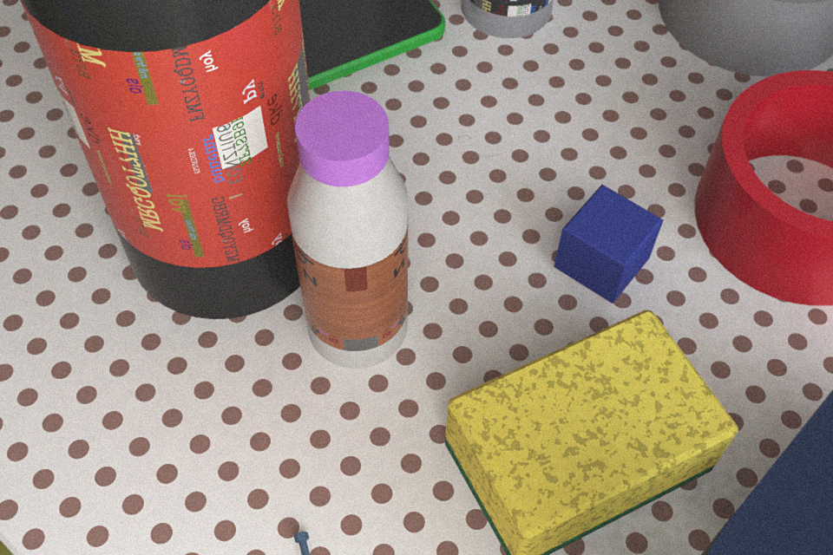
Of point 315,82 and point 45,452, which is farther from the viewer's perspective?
point 315,82

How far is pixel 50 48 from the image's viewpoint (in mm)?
309

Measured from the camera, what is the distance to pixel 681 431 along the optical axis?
14.06 inches

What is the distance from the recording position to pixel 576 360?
0.372 metres

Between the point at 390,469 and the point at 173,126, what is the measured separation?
0.156 m

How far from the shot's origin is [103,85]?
31.0 cm

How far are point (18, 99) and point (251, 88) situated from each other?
0.222 meters

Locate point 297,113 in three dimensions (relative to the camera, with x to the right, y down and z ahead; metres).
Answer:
(-0.043, -0.059, 0.359)

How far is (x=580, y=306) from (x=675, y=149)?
0.104 m

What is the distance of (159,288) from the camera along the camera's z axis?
415 mm

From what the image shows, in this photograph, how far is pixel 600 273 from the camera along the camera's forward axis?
0.420 metres

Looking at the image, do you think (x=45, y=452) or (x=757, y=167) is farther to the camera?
(x=757, y=167)

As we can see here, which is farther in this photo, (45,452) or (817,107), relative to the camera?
(817,107)

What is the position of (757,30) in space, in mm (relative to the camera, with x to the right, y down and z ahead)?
(166, -120, 483)

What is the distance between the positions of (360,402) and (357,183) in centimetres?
11.6

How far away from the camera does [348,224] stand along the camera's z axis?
1.092 ft

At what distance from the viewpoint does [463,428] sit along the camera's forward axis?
14.11 inches

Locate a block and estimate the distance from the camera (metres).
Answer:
(606, 243), 0.411 metres
